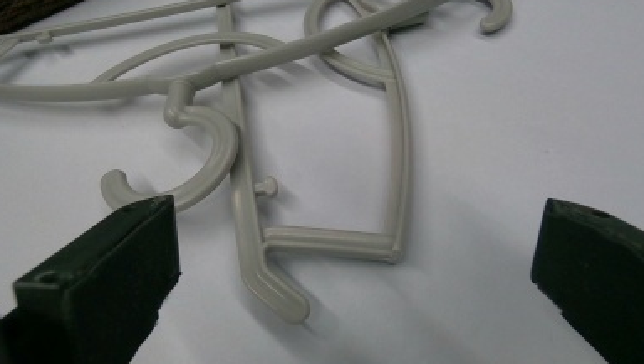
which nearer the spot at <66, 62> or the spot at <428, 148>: The spot at <428, 148>
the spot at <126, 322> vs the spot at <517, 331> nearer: The spot at <126, 322>
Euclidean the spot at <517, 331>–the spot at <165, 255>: 4.7 inches
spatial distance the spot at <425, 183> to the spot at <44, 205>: 7.5 inches
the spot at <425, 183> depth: 6.6 inches
